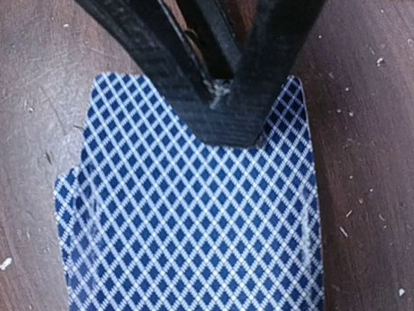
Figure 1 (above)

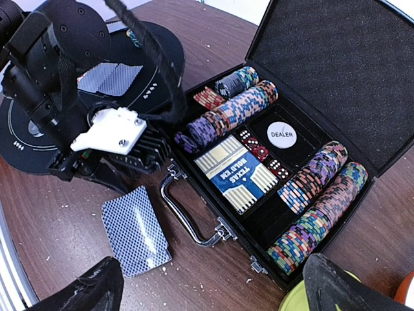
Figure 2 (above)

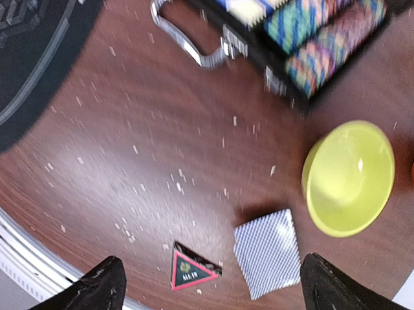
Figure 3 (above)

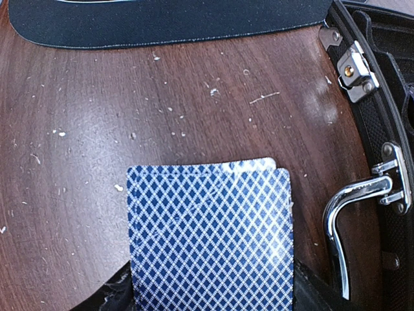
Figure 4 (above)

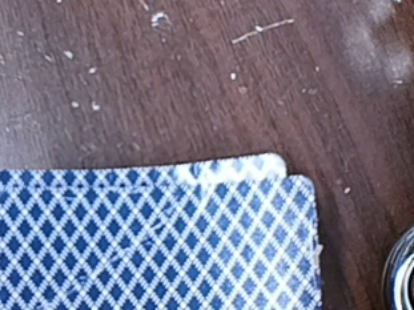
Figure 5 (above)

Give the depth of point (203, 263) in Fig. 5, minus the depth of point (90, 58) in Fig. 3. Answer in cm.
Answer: -13.5 cm
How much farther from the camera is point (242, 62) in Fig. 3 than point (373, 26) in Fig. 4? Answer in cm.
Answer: 12.1 cm
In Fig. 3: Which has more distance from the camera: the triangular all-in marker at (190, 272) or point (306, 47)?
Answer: The triangular all-in marker at (190, 272)
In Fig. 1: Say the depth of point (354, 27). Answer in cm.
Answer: 10.5 cm
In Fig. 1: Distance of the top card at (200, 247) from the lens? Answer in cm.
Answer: 7.1 cm
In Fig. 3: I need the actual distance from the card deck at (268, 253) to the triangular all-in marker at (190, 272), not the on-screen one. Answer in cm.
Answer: 9.3 cm
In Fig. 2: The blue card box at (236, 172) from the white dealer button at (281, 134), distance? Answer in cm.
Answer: 10.4 cm
